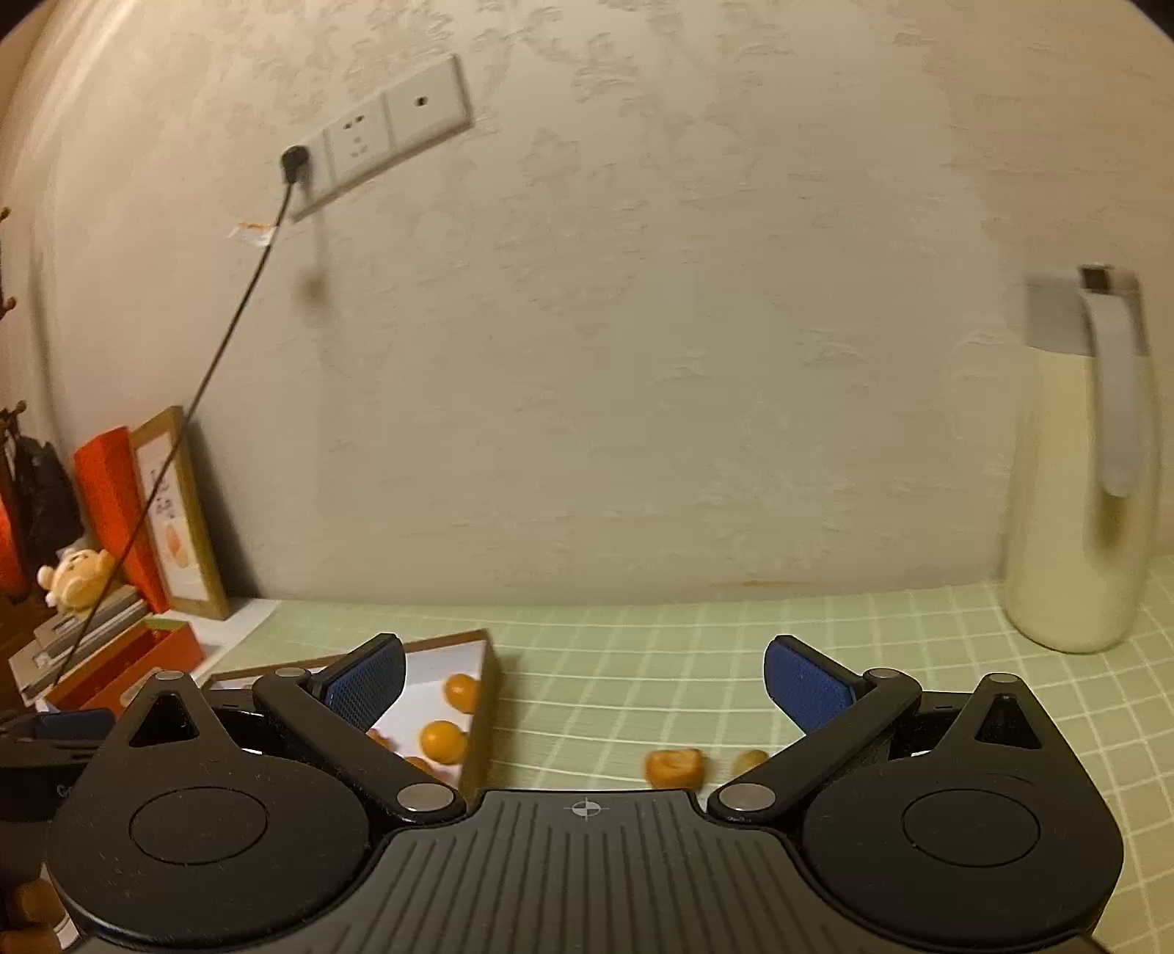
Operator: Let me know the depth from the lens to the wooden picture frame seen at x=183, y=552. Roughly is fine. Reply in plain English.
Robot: The distance from the camera to the wooden picture frame seen at x=183, y=552 is 0.74 metres.
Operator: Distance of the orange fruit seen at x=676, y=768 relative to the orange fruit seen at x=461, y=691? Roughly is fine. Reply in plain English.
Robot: Measured in 3D, the distance from the orange fruit seen at x=461, y=691 to the orange fruit seen at x=676, y=768 is 0.20 metres.
